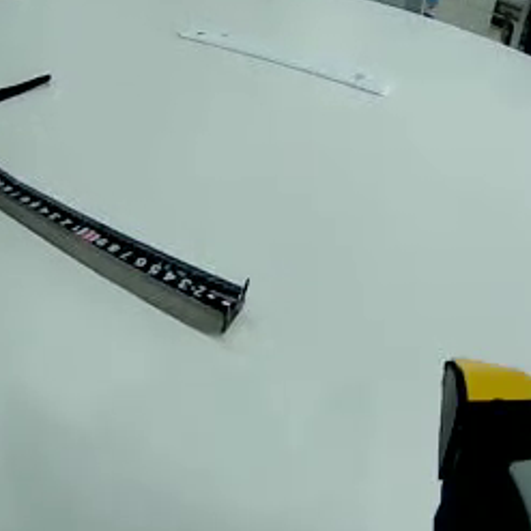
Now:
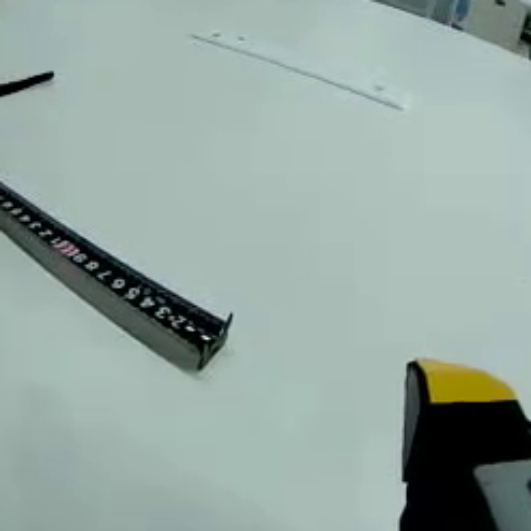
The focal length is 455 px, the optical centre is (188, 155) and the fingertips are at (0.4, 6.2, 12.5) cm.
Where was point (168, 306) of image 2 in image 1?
[189, 278]
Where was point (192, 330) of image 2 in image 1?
[213, 297]
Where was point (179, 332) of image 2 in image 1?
[201, 299]
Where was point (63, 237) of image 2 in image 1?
[83, 225]
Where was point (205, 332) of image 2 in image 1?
[225, 297]
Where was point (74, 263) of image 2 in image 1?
[97, 247]
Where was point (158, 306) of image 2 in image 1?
[179, 279]
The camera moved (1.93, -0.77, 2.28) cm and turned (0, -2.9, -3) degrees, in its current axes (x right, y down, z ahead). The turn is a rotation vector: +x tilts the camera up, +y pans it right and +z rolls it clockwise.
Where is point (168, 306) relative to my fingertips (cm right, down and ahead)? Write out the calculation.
Match in image 1: (189, 278)
Lens distortion: small
With the camera's turn undone = (189, 278) rotated by (0, 2.9, 3) degrees = (206, 279)
Parallax in x = 206 - 168 = 38 px
Pixels from centre = 206 - 188 = 18 px
Depth = (focal length · move right - pixels from centre · move ahead) / parallax = (455 · 1.93 - 18 · 2.28) / 38 = (878.15 - 41.04) / 38 = 837.11 / 38 = 22.0 cm
Right of the camera ≈ -1.0 cm
Down from the camera ≈ 7.6 cm
Offset = (right, down, depth) - fingertips = (-1.0, 7.6, 22.0) - (0.4, 6.2, 12.5) = (-1.4, 1.4, 9.5) cm
Would the fingertips close on that exact spot? no
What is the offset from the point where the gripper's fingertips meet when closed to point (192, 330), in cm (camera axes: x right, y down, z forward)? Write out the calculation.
Match in image 1: (213, 297)
Lens distortion: small
With the camera's turn undone = (213, 297) rotated by (0, 2.9, 3) degrees = (229, 299)
Parallax in x = 229 - 192 = 37 px
Pixels from centre = 229 - 188 = 41 px
Depth = (focal length · move right - pixels from centre · move ahead) / parallax = (455 · 1.93 - 41 · 2.28) / 37 = (878.15 - 93.48) / 37 = 784.67 / 37 = 21.2 cm
Right of the camera ≈ 0.2 cm
Down from the camera ≈ 8.6 cm
Offset = (right, down, depth) - fingertips = (0.2, 8.6, 21.2) - (0.4, 6.2, 12.5) = (-0.2, 2.4, 8.7) cm
Would the fingertips close on that exact spot? no
